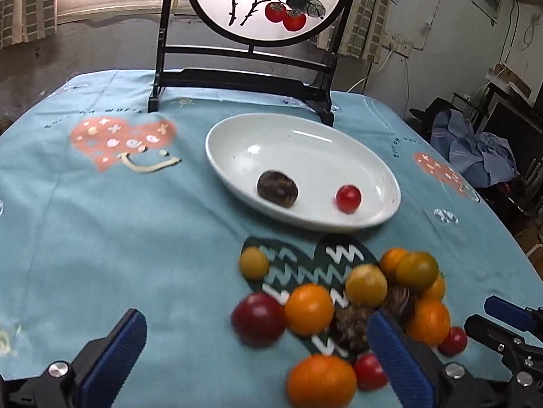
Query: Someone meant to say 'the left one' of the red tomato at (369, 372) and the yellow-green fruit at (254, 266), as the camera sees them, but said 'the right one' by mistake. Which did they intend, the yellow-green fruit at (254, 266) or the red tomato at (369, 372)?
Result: the yellow-green fruit
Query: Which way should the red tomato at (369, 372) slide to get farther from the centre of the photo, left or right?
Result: right
